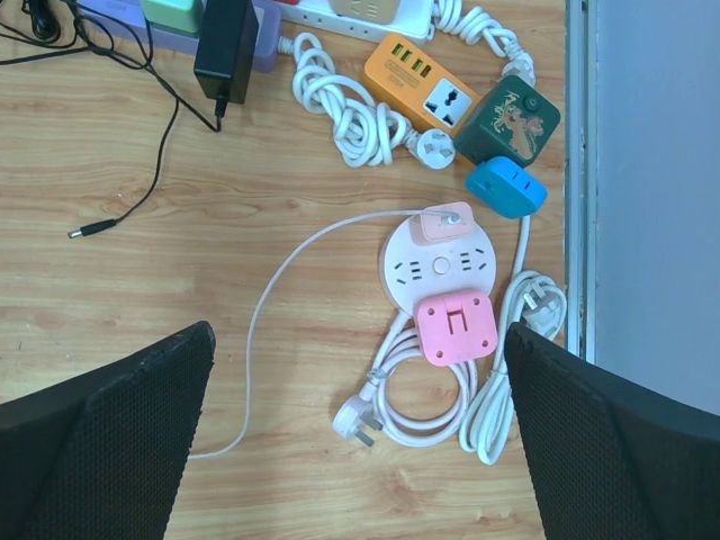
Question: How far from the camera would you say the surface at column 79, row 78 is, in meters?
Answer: Roughly 0.419 m from the viewpoint.

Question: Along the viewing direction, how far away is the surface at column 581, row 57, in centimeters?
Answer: I'd estimate 49.3 cm.

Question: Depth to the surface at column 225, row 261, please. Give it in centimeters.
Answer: Approximately 42.6 cm.

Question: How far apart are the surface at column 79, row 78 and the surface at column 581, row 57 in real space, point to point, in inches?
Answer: Estimated: 18.9 in.

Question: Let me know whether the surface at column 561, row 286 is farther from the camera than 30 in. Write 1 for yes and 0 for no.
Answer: 0

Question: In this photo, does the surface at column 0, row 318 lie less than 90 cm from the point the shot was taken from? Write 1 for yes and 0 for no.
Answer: 1

